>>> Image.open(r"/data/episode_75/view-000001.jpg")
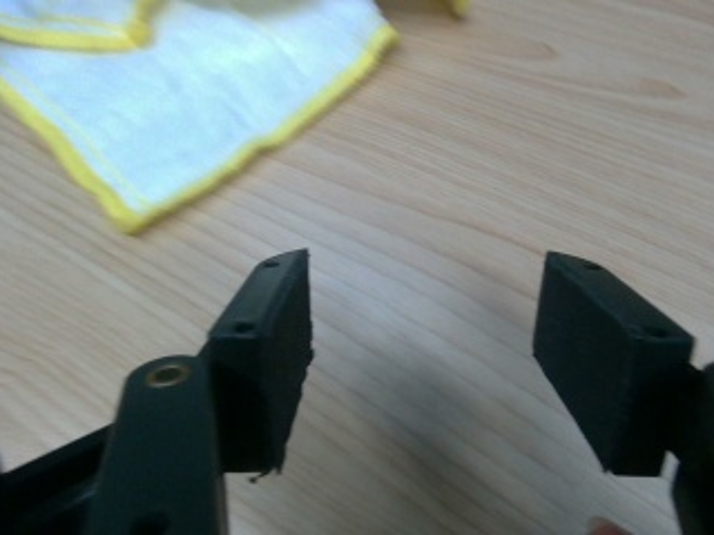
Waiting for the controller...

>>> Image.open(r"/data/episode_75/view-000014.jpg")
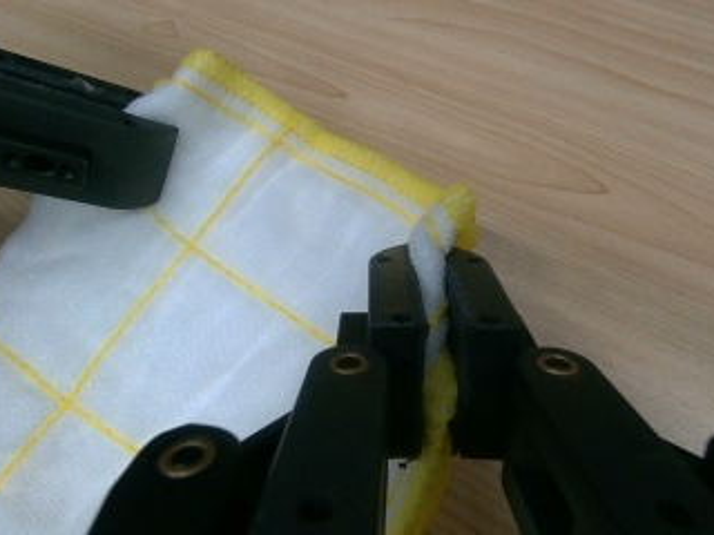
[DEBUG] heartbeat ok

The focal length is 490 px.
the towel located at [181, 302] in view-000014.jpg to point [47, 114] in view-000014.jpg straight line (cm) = 5.0
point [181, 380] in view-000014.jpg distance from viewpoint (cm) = 10.0
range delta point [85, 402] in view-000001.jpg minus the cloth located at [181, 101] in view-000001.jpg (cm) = -5.2
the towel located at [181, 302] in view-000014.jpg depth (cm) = 10.6
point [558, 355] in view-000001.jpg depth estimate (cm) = 8.9
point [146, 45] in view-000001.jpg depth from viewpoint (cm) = 19.6
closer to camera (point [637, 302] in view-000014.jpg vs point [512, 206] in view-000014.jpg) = point [637, 302] in view-000014.jpg
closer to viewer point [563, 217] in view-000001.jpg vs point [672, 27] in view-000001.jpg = point [563, 217] in view-000001.jpg
